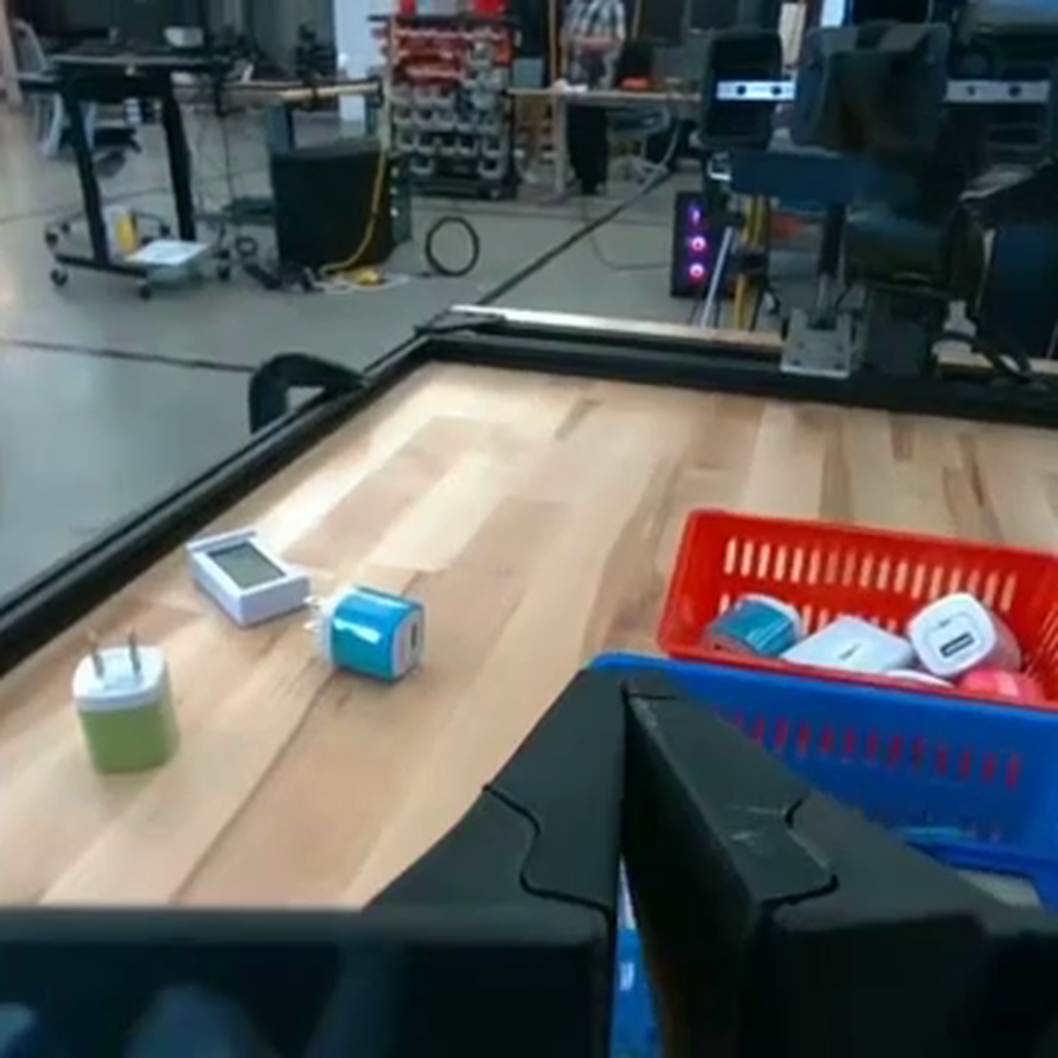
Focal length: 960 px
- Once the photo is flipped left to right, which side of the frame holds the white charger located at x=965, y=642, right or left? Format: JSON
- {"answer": "left"}
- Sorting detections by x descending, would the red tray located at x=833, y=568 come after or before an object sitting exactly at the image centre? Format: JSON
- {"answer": "before"}
